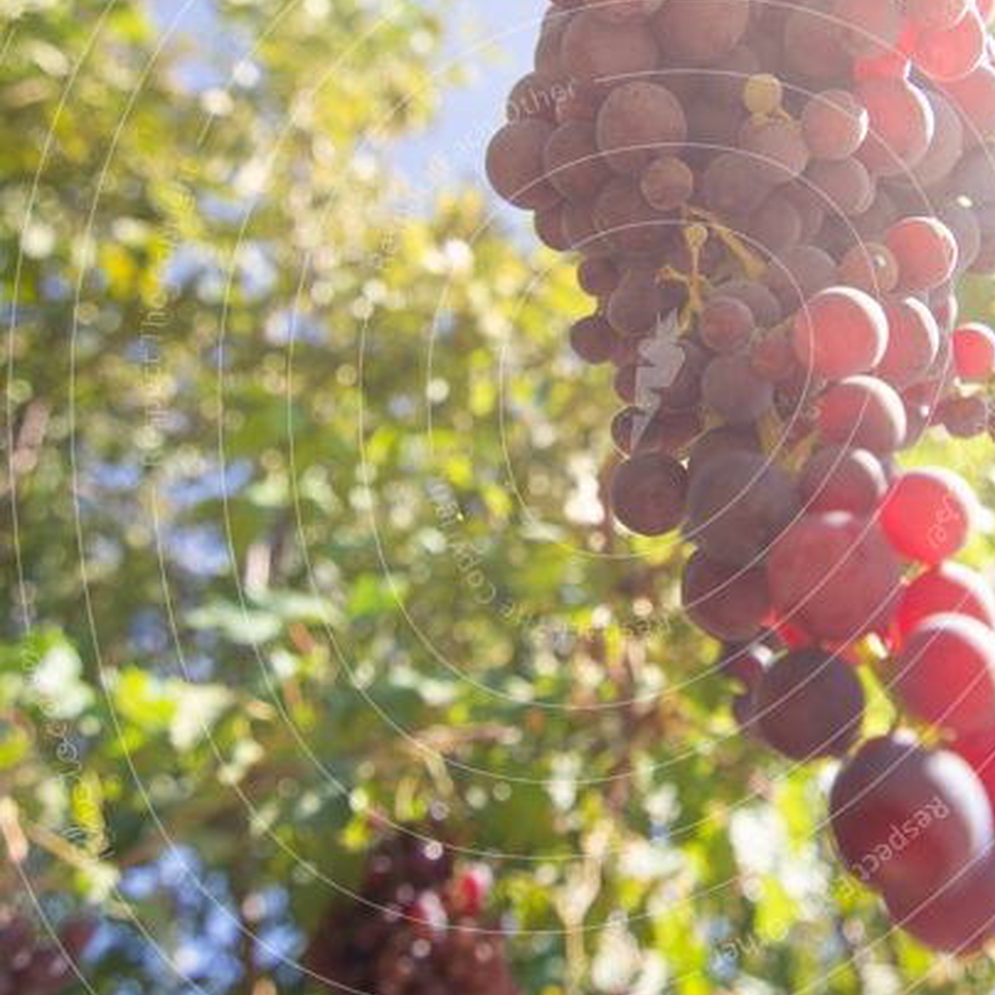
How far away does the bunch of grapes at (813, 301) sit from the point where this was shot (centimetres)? Roughly 21.9 centimetres.
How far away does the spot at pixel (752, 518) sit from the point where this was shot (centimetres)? Roughly 20.9 centimetres.
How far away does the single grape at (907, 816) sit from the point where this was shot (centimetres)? Roughly 18.9 centimetres.
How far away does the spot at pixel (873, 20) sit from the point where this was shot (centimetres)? Roughly 23.3 centimetres.
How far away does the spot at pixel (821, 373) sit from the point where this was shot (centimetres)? Roughly 21.9 centimetres.
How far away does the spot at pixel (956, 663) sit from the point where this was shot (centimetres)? Roughly 20.3 centimetres.
